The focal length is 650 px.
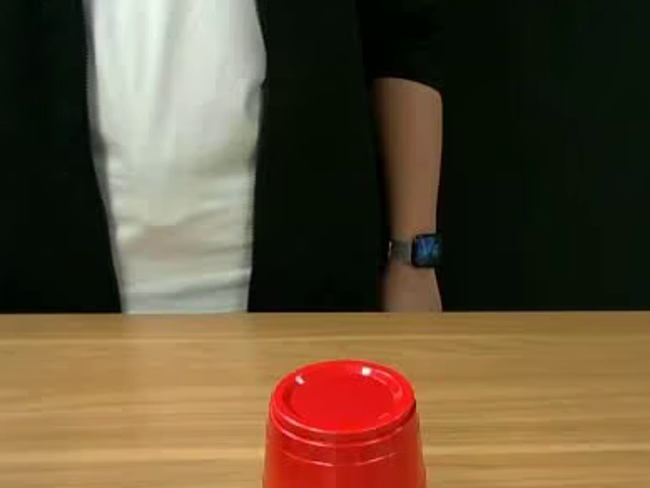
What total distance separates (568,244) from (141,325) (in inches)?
23.67

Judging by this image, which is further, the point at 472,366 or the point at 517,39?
the point at 517,39

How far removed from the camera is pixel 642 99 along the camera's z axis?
0.858m

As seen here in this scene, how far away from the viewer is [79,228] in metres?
0.682

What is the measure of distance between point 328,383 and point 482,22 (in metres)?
0.668

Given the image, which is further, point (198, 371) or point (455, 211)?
point (455, 211)

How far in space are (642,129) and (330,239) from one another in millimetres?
487

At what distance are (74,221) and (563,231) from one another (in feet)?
2.077

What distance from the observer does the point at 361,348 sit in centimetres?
56.7

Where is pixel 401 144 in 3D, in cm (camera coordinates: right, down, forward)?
(8.3, -10.4, 69.9)

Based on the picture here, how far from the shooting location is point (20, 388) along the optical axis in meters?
0.521

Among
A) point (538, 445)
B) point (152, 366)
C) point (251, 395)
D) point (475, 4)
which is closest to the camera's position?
point (538, 445)

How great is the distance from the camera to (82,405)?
1.615ft

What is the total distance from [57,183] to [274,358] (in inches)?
11.57

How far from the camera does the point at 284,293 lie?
70.4 cm

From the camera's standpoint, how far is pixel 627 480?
0.379m

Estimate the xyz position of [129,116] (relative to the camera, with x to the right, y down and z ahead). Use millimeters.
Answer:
(-184, -119, 645)

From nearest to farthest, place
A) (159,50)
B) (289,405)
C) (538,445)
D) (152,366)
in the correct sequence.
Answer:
(289,405), (538,445), (152,366), (159,50)

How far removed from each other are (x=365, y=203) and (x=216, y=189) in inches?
6.01

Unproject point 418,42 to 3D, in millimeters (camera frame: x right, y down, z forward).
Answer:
(98, -207, 686)

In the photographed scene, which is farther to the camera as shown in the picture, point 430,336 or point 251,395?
point 430,336

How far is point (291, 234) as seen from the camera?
686mm

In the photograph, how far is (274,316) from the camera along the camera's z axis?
0.639 meters
